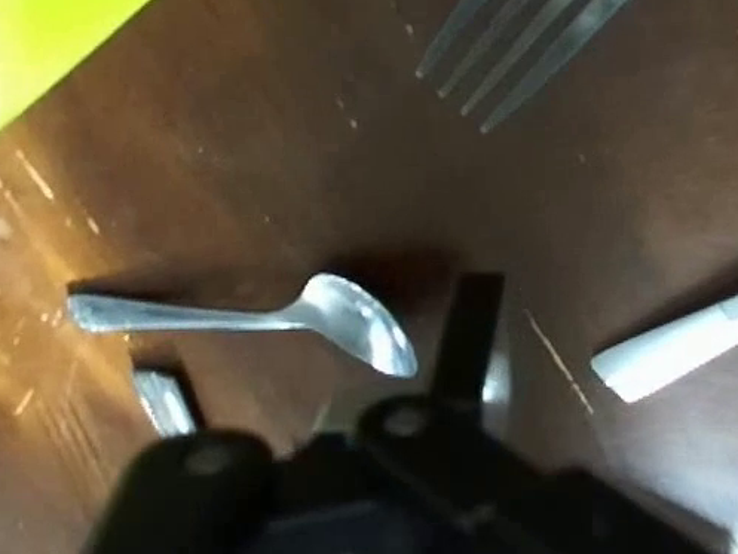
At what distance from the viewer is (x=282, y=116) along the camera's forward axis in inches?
11.13

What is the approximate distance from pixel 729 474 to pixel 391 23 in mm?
150

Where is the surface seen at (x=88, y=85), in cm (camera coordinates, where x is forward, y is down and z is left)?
(30.8, -5.1, 7.2)

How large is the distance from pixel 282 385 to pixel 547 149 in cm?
13.4

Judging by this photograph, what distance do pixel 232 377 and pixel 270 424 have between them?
0.77 inches

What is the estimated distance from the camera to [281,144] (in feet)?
0.95

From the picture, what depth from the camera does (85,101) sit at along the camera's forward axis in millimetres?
312

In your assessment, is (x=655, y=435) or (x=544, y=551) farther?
(x=655, y=435)

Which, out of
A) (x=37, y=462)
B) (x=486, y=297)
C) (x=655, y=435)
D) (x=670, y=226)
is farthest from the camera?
(x=37, y=462)

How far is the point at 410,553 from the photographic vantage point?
0.12 metres

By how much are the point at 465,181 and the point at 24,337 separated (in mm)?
189

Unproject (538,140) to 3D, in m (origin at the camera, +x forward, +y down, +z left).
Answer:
(0.250, -0.032, -0.039)

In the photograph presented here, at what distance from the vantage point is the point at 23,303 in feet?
1.26

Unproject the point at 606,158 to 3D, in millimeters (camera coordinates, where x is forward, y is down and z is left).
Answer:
(244, -27, -54)

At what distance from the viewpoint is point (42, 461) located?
0.44 m

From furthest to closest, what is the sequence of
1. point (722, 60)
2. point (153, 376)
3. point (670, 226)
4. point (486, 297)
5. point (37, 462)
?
point (37, 462) → point (153, 376) → point (670, 226) → point (722, 60) → point (486, 297)

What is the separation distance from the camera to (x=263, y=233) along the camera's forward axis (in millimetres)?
312

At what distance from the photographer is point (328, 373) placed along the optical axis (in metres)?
0.34

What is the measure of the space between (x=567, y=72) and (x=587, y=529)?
16.1cm

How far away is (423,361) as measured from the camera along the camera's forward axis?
0.31m

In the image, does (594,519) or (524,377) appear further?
(524,377)

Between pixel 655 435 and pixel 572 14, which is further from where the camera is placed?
pixel 655 435

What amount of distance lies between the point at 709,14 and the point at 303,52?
0.10 m
